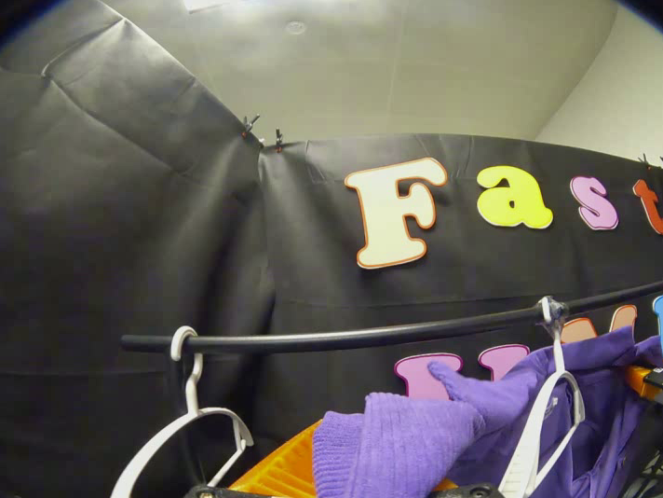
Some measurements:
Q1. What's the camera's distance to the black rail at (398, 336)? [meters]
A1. 0.22 meters

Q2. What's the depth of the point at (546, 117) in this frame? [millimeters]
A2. 1722 millimeters

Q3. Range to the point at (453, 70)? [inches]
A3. 60 inches

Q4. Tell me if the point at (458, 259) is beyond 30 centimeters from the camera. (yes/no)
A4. Yes

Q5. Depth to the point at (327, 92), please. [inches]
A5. 69 inches

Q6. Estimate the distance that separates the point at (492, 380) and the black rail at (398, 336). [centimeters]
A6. 50 centimeters

